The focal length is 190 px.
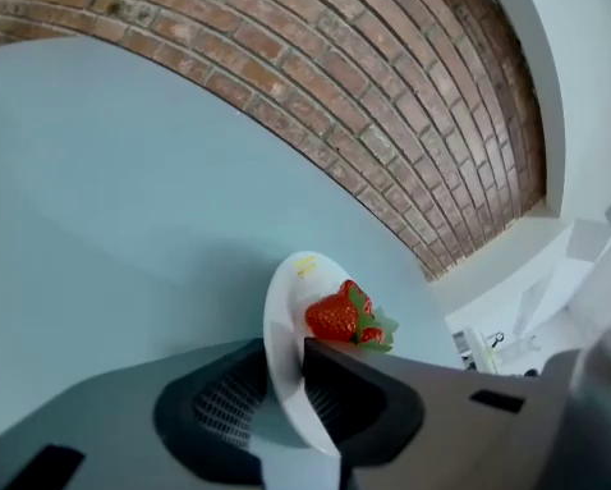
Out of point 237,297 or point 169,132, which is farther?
point 169,132

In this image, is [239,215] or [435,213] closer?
[239,215]

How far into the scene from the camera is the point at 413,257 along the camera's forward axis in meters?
0.643

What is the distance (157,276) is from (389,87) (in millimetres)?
526

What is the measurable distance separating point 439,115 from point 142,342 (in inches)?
25.45

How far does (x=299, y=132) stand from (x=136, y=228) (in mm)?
412

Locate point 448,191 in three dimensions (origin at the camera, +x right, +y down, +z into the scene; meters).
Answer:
(0.462, -0.173, 0.544)

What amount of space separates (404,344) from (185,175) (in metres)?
0.328

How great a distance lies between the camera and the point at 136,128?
134 millimetres

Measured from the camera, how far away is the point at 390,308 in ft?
0.886

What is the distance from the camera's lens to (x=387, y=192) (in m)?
0.539

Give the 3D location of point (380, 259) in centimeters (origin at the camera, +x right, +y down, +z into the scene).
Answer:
(14.7, 2.7, 36.9)

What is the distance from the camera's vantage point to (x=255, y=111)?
365 millimetres

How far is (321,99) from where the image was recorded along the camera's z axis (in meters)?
0.362

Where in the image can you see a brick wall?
(364,63)

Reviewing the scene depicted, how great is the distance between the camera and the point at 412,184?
52.6cm

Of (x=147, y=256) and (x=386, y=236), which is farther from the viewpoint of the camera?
(x=386, y=236)

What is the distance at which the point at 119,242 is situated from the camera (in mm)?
82
